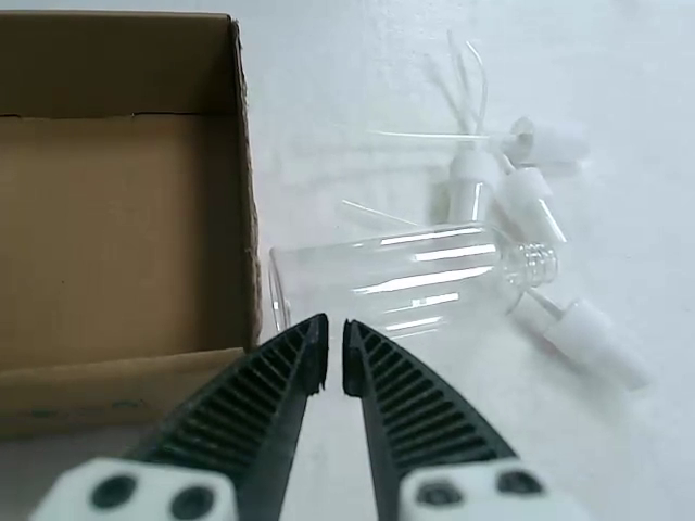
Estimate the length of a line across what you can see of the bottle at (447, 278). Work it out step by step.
Real size ≈ 13.0 cm
Opposite edges: (273, 301), (556, 265)
Size in the image = √((556 − 273)² + (301 − 265)²) = 285 px
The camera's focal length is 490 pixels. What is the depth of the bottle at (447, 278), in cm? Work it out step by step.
Depth = focal length × real size ÷ size in the image = 490 × 13.0 ÷ 285 = 22.4 cm
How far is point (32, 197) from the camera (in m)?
0.207
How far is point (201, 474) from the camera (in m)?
0.074
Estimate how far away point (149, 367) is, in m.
0.131
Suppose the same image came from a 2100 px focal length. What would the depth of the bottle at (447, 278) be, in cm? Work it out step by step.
Depth = focal length × real size ÷ size in the image = 2100 × 13.0 ÷ 285 = 95.8 cm
